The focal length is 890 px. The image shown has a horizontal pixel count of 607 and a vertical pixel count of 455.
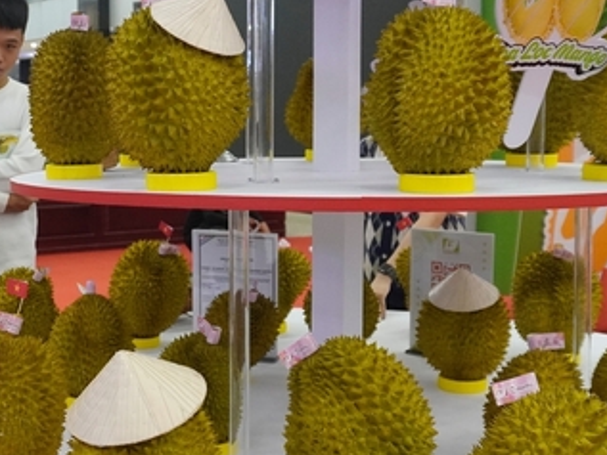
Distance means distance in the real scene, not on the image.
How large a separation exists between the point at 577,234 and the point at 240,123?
0.72m

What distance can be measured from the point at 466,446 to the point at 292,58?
7352 millimetres

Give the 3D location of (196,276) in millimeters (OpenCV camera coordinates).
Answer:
(-222, 101, 1829)

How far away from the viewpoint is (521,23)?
1.35 m

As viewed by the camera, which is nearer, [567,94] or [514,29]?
[514,29]

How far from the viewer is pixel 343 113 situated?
1.45 m

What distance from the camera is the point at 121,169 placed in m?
1.73

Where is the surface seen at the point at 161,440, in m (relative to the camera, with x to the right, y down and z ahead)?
(-0.16, 0.24, 1.00)

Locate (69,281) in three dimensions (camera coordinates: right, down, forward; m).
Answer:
(-1.80, 0.42, 6.77)

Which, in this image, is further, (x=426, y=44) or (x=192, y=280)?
(x=192, y=280)

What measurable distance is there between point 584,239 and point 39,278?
1074mm

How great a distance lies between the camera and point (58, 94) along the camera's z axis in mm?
1450

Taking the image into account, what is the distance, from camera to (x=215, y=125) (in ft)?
3.99

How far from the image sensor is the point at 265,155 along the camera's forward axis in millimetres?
1368

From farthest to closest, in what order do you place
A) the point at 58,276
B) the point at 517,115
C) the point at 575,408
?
the point at 58,276 → the point at 517,115 → the point at 575,408

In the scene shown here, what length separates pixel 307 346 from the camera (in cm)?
127

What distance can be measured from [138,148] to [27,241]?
1.77 meters

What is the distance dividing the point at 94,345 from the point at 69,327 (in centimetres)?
6

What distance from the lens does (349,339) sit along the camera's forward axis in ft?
4.08

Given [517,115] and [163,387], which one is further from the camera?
[517,115]

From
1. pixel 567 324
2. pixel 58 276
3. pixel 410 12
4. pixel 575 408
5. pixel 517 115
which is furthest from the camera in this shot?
pixel 58 276

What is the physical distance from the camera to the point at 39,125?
4.84ft

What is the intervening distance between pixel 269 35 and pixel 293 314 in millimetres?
1335
